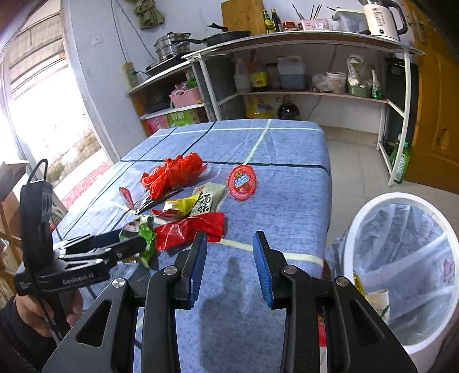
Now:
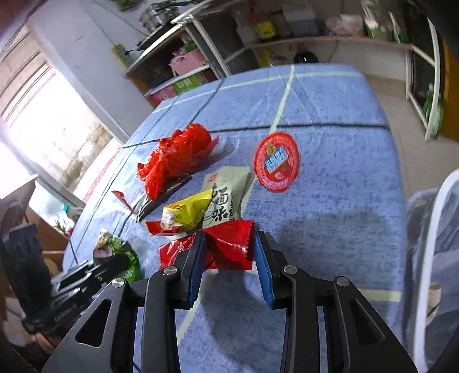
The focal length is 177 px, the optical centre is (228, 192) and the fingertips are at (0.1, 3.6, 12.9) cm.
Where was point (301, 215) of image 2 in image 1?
[253, 213]
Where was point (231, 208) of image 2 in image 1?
[211, 205]
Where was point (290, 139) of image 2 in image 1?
[251, 170]
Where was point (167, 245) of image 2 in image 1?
[162, 226]
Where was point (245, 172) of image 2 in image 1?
[222, 187]
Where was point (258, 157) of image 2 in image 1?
[231, 177]
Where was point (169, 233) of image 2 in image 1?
[169, 214]
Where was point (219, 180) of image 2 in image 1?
[205, 190]
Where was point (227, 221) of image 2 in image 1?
[208, 212]
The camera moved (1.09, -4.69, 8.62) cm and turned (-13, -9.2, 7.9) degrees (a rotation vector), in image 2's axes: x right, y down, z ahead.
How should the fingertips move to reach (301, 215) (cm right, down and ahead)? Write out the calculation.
Same point in image 1: (253, 213)
Lens distortion: small
Corrected for the turn = (253, 213) rotated by (13, 9.2, -7.9) degrees = (283, 167)
Shift in y = 167 − 215 = -48 px
Pixels from centre = 167 − 192 = -25 px
Depth = (focal length × move down − pixels from centre × move ahead) / shift = (177 × (-4.69) − (-25) × 8.62) / (-48) = (-830.13 − (-215.5)) / (-48) = -614.63 / (-48) = 12.8 cm
Right of the camera ≈ 5.7 cm
Down from the camera ≈ 1.7 cm
Offset = (right, down, depth) − fingertips = (5.7, 1.7, 12.8) − (0.1, 3.6, 12.9) = (5.6, -1.9, -0.1) cm
Between the fingers? no
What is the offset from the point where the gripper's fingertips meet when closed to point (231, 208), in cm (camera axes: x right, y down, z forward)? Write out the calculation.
Same point in image 1: (211, 205)
Lens distortion: small
Corrected for the turn = (211, 205) rotated by (13, 9.2, -7.9) degrees = (239, 165)
Shift in y = 165 − 208 = -43 px
Pixels from centre = 165 − 192 = -27 px
Depth = (focal length × move down − pixels from centre × move ahead) / shift = (177 × (-4.69) − (-27) × 8.62) / (-43) = (-830.13 − (-232.74)) / (-43) = -597.39 / (-43) = 13.9 cm
Right of the camera = (x − centre x) × depth / focal length = (231 − 228) × 13.9 / 177 = 0.2 cm
Down from the camera = (y − centre y) × depth / focal length = (208 − 192) × 13.9 / 177 = 1.3 cm
Offset = (right, down, depth) − fingertips = (0.2, 1.3, 13.9) − (0.1, 3.6, 12.9) = (0.1, -2.3, 1.0) cm
Between the fingers? no
